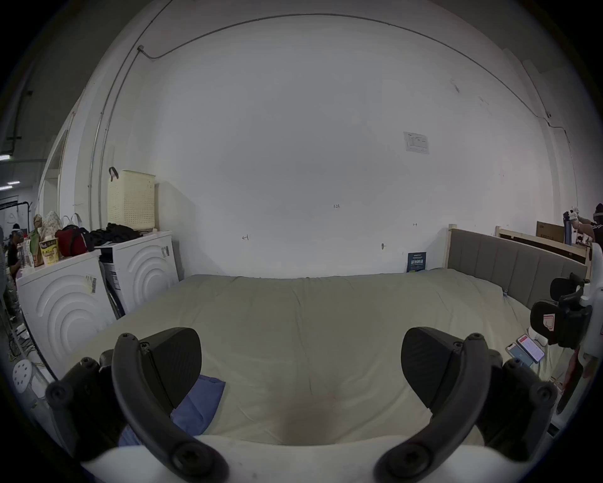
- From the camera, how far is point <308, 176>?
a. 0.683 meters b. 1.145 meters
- b
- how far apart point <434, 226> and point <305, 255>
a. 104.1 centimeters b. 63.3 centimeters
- a
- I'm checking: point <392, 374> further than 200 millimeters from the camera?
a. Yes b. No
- a
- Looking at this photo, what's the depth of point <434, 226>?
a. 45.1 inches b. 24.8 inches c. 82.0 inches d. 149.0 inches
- a
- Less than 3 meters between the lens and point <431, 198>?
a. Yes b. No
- a
